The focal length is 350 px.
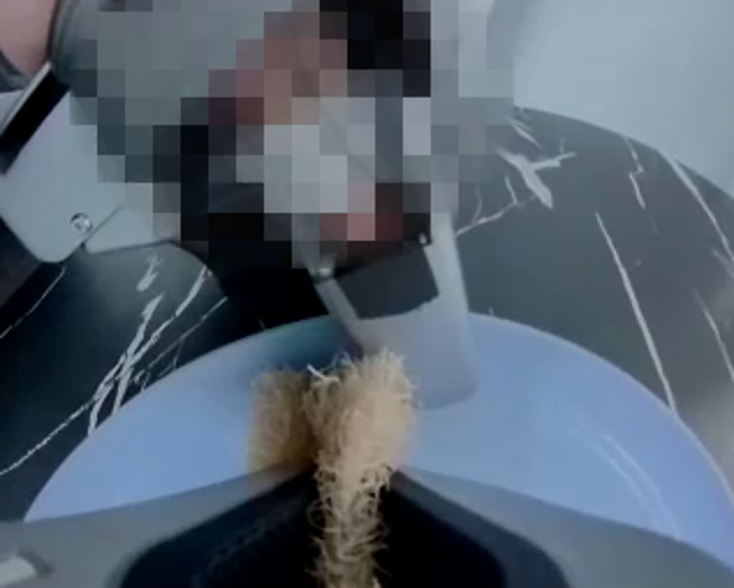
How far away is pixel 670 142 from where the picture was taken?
404 mm

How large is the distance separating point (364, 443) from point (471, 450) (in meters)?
0.066

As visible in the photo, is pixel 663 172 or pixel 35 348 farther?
pixel 663 172

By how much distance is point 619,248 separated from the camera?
7.89 inches

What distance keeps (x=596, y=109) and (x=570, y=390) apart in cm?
67.7

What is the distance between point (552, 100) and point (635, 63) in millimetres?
236

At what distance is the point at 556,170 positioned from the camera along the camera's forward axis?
0.796ft

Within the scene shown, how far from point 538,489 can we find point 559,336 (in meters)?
0.076

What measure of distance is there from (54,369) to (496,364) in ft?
0.614

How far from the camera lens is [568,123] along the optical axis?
29.4 centimetres

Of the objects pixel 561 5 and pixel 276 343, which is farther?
pixel 561 5

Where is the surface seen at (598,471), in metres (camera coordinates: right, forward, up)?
(0.089, 0.113, -0.069)

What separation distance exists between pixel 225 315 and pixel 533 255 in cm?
16.6

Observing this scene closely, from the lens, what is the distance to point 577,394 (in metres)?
0.118

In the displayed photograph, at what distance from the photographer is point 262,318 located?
0.489ft

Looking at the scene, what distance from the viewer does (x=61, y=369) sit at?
123 millimetres

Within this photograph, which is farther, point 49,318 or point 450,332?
point 49,318

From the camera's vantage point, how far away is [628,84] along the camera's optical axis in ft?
1.507

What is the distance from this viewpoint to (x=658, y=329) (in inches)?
6.59

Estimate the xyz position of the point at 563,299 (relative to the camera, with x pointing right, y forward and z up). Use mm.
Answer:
(105, 173, -3)

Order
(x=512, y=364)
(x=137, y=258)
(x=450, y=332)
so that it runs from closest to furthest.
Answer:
(x=450, y=332), (x=512, y=364), (x=137, y=258)

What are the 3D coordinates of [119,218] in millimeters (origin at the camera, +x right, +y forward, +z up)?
(-70, 85, 21)

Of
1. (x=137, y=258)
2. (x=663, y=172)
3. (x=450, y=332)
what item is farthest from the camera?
(x=663, y=172)
